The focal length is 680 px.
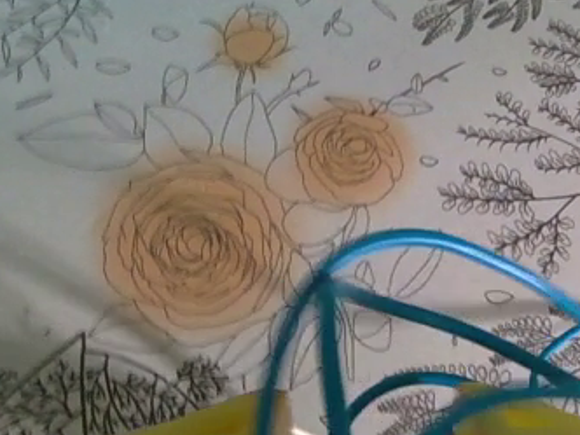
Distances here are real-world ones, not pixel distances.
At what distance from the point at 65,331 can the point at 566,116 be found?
13.5 centimetres

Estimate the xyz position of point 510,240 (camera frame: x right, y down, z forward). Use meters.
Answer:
(0.054, 0.006, 0.161)

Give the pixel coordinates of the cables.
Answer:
[329,399]

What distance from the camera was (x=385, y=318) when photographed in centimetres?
14.9

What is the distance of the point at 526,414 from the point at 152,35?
126 mm

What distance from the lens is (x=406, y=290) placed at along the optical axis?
152mm

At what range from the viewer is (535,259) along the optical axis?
16.0 centimetres

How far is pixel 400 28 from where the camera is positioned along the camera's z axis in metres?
0.181

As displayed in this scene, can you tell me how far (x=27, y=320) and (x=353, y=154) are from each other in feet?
0.258

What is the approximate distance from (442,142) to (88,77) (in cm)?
8.6

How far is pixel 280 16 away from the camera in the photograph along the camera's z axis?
17.5cm

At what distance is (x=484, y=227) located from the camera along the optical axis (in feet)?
0.529

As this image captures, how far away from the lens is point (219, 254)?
0.149 meters

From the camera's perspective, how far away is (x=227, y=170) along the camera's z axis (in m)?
0.157

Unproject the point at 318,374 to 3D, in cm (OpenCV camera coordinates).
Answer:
(0.6, 3.2, 14.3)

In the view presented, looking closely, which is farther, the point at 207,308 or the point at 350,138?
the point at 350,138
